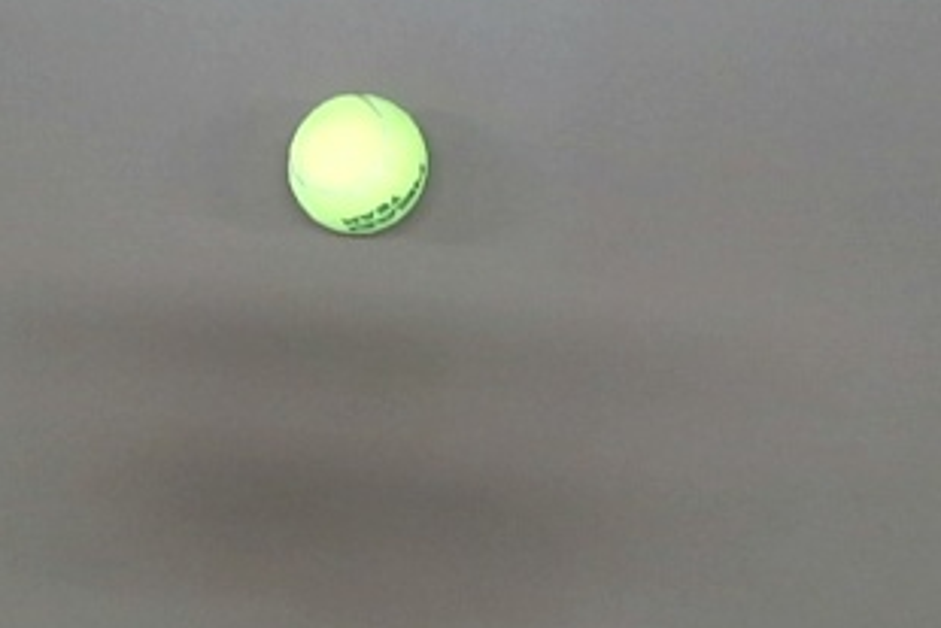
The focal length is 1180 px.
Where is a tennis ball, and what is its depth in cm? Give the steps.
Position in the image: (359, 156)
Edge pixels: (289, 163), (426, 163)
Apparent size = 426 − 289 = 137 px
True size ≈ 6.4 cm
Distance = focal length × true size / apparent size = 1180 × 6.4 / 137 = 55.1 cm
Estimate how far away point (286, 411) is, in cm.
61.5
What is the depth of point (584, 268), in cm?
59.9
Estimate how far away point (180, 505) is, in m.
0.62
